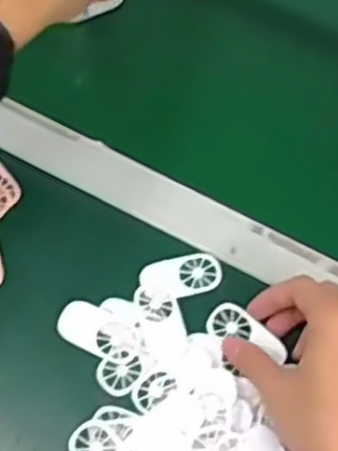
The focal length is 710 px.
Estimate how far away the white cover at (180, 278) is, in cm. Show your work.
Edges: (139, 287), (221, 268)
Real span ~ 6.1 cm
Span in the image = sqrt((221 - 139)**2 + (287 - 268)**2) = 84 px
Distance from the camera = focal length * real span / span in the image = 710 * 6.1 / 84 = 51.6 cm
